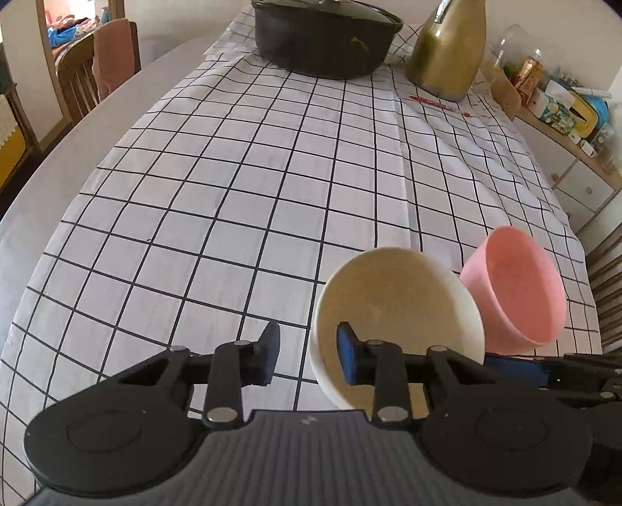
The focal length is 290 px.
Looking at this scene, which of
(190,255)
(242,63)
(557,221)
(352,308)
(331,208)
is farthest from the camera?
(242,63)

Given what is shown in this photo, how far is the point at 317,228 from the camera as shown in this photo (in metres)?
0.252

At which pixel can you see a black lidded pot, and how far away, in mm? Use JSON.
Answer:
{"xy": [322, 39], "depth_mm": 342}

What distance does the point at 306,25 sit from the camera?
1.056 feet

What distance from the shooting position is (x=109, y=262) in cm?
20.3

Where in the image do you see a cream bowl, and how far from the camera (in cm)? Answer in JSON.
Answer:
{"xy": [393, 307], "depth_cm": 18.0}

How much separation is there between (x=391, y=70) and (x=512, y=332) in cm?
55.8

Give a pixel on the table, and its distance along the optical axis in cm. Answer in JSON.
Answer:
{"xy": [233, 175], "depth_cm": 27.0}

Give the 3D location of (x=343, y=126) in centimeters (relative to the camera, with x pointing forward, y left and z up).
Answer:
(34.3, -4.5, 16.9)

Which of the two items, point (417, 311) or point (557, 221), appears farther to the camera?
point (557, 221)

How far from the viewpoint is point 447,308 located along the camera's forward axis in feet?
0.562

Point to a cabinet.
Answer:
(575, 155)

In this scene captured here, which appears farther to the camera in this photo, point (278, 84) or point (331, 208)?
point (278, 84)

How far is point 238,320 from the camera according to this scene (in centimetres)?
19.9

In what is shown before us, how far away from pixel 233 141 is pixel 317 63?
8.75 inches

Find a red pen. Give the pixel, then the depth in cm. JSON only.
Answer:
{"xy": [435, 101], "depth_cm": 45.1}

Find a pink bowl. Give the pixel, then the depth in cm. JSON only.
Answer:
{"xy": [521, 288], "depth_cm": 23.2}

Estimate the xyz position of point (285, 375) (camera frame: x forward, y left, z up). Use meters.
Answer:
(0.185, 0.015, -0.078)

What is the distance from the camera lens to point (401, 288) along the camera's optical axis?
0.180 m

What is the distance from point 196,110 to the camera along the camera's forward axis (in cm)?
32.3

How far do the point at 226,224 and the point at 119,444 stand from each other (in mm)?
211

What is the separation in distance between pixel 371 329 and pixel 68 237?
27.5 centimetres

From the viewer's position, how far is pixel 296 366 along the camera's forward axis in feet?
0.620
